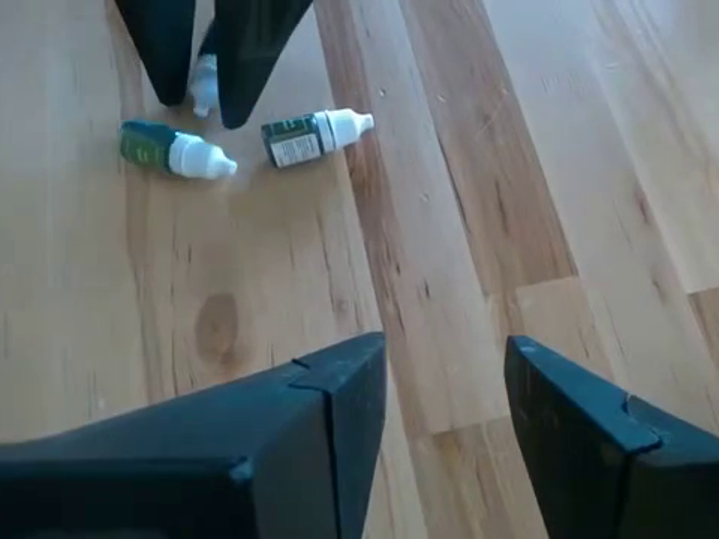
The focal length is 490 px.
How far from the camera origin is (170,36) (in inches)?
8.79

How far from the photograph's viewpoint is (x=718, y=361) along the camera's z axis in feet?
0.616

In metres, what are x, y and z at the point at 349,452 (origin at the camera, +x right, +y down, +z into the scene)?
(-0.001, 0.026, 0.070)

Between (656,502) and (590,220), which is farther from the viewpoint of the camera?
(590,220)

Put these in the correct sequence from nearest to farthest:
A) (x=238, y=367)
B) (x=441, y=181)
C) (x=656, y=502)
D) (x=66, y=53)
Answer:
(x=656, y=502), (x=238, y=367), (x=441, y=181), (x=66, y=53)

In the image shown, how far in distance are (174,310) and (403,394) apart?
0.328ft

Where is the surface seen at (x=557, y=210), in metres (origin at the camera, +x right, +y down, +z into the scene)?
(0.090, -0.027, 0.212)

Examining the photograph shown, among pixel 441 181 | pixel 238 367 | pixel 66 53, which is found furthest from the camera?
pixel 66 53

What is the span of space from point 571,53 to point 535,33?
0.070ft

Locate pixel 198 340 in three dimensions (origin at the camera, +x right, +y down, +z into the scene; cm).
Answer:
(-6.4, 2.9, 20.3)

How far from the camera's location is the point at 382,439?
0.187 m

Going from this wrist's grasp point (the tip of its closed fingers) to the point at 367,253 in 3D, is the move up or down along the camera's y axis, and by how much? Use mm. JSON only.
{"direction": "up", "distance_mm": 25}

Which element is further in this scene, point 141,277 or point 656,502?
point 141,277

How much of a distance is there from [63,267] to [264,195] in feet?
0.290

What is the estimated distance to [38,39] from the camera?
25.4cm

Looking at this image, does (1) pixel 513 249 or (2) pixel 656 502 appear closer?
(2) pixel 656 502

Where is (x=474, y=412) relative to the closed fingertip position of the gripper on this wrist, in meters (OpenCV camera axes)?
(0.024, 0.038, 0.080)

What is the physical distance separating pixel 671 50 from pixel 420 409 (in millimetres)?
225

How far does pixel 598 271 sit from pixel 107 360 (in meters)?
0.207

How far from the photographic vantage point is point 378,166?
224 millimetres

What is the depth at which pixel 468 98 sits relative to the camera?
233 millimetres

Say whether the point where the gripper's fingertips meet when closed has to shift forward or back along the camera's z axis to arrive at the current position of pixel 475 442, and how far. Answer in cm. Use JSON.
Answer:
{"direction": "forward", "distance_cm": 7.7}

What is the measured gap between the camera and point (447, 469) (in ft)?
0.598

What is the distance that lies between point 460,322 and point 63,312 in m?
0.163

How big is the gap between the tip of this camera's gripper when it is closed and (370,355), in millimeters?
24

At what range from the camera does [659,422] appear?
0.062 meters

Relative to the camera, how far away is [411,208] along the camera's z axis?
21.6 cm
